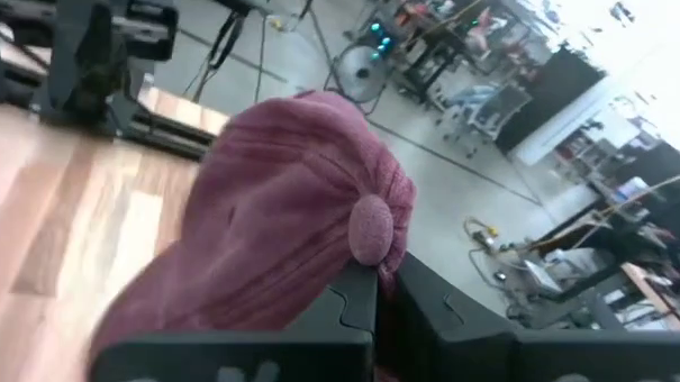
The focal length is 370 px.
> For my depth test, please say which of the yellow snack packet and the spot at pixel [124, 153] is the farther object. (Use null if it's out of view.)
null
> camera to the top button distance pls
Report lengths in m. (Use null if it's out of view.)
approx. 0.09m
